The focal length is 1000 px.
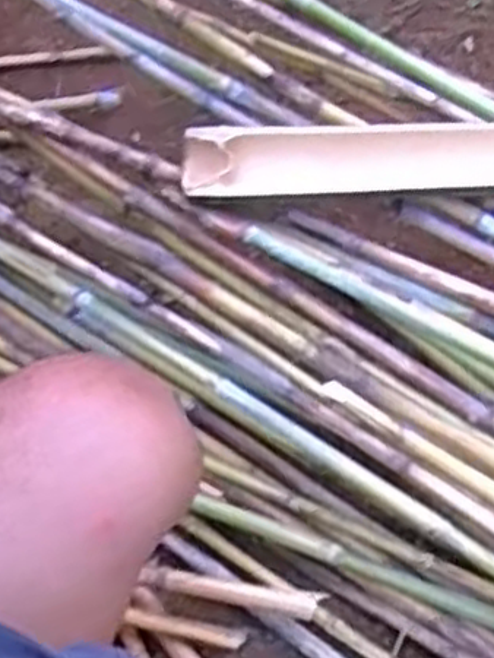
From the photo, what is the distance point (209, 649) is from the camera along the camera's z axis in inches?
28.43

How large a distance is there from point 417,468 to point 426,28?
567 mm

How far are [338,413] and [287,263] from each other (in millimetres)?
106

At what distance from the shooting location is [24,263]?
2.343 feet

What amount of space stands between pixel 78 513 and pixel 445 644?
358mm

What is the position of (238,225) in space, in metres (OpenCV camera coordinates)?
(-0.006, -0.072, 0.692)

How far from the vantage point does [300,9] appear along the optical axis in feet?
2.709

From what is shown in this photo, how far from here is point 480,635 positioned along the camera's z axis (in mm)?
700

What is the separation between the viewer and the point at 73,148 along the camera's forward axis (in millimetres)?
722

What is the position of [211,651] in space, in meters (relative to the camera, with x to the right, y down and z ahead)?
(-0.025, 0.220, 0.722)

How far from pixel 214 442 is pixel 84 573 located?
327 millimetres

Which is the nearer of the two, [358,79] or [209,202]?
[209,202]

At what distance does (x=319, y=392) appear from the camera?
66.8 centimetres

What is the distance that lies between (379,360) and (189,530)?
190 millimetres

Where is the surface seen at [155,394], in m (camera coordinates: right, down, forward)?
(-0.042, 0.029, 0.470)

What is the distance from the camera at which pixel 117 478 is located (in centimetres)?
43.6

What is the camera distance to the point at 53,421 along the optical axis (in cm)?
43.7

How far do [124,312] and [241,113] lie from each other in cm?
19.1

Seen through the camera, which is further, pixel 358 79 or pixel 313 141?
pixel 358 79

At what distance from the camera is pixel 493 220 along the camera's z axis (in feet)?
2.380
